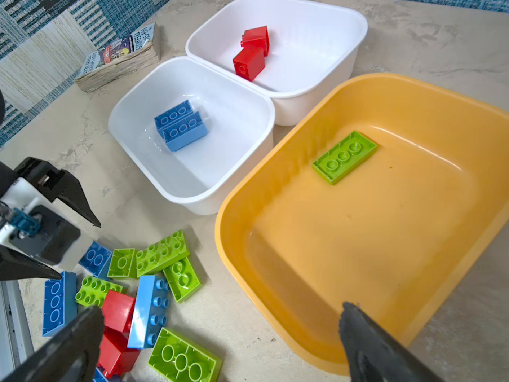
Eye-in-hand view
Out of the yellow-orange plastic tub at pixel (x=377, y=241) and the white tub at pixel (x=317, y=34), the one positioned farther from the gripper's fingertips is the white tub.
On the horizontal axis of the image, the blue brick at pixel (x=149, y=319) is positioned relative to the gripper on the left.
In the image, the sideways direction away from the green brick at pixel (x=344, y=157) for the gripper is left.
